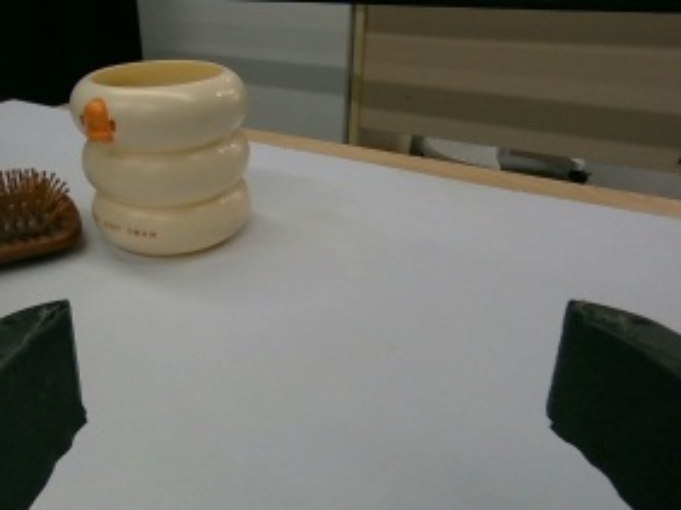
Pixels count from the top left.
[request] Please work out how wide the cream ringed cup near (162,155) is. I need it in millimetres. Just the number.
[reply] 96
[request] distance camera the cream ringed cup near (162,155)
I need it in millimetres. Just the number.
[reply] 290
